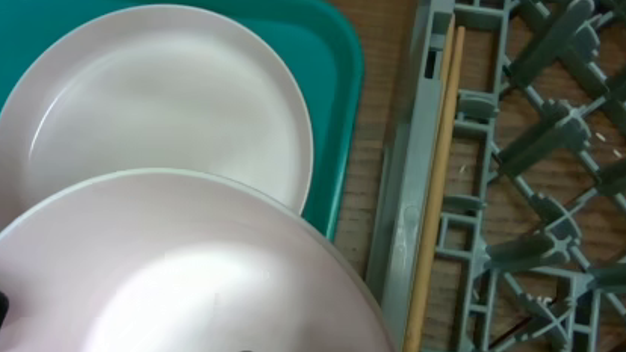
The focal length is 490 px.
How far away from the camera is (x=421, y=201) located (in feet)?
0.590

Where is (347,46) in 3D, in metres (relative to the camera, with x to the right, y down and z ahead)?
(0.020, -0.076, 0.293)

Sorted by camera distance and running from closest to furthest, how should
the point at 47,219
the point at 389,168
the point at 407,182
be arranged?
the point at 47,219 → the point at 407,182 → the point at 389,168

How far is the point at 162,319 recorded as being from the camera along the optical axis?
0.450 feet

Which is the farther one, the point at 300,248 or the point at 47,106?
the point at 47,106

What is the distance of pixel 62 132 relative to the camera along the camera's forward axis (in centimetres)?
29.5

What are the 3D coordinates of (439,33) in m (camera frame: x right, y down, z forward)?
(0.051, -0.057, 0.203)

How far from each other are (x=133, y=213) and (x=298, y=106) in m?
0.171

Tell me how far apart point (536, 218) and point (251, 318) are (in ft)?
0.645

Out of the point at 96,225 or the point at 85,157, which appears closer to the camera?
the point at 96,225

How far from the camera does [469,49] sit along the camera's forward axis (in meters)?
0.298

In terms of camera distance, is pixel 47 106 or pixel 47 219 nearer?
pixel 47 219

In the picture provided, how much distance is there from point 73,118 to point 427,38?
8.52 inches

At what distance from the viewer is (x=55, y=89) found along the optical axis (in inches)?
11.64

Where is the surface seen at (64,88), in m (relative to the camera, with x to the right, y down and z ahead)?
(-0.151, -0.053, 0.298)

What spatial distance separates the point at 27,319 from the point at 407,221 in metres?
0.123

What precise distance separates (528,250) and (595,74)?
0.448 ft

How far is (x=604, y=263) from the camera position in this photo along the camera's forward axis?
26.1 centimetres

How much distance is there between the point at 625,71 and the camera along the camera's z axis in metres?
0.256

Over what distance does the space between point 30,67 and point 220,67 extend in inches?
4.31

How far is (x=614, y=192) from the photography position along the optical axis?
10.10 inches

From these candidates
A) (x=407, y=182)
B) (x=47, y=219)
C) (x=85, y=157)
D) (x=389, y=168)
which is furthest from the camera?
(x=85, y=157)

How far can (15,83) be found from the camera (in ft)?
1.022
